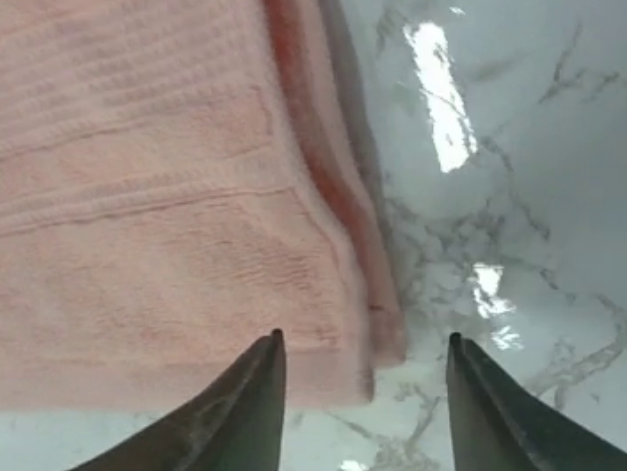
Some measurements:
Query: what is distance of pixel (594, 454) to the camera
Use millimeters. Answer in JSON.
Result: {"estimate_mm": 81}
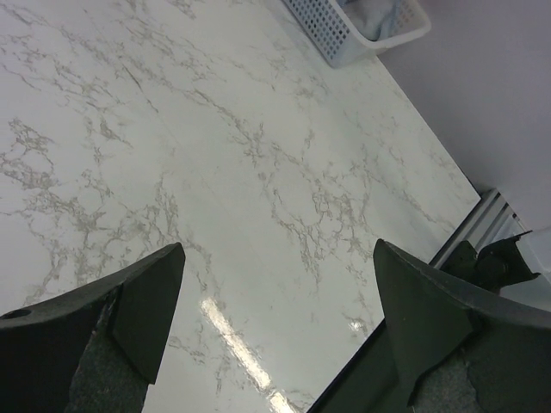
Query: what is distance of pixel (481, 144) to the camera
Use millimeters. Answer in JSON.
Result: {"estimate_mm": 742}
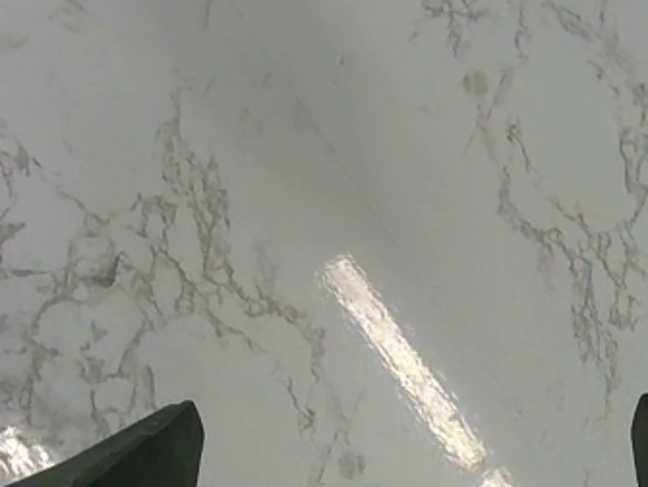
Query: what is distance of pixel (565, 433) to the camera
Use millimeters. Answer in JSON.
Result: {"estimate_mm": 374}
